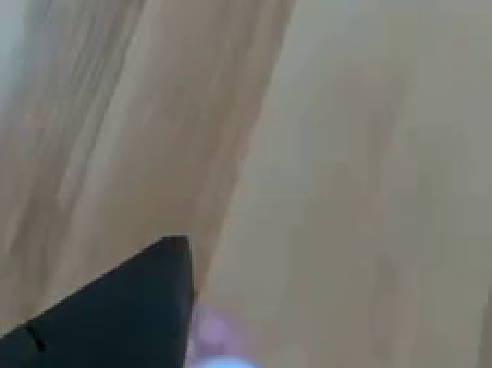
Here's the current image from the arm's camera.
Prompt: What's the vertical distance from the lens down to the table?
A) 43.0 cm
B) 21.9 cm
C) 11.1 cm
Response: B) 21.9 cm

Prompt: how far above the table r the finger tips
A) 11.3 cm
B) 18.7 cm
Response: A) 11.3 cm

